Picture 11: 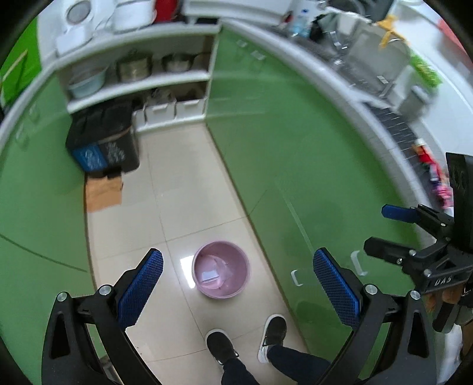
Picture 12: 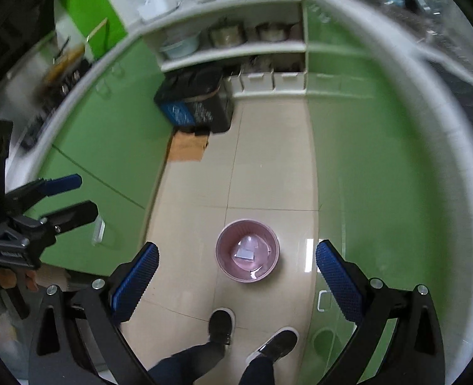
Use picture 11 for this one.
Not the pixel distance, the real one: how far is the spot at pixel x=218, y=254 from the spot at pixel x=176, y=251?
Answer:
Just about 246mm.
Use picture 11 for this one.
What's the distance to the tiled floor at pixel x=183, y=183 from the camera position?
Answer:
About 1042mm from the camera.
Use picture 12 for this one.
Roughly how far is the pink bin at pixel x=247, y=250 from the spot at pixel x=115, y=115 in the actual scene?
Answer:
I'd say 872mm.
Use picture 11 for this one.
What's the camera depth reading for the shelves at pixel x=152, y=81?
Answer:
Maybe 827mm.
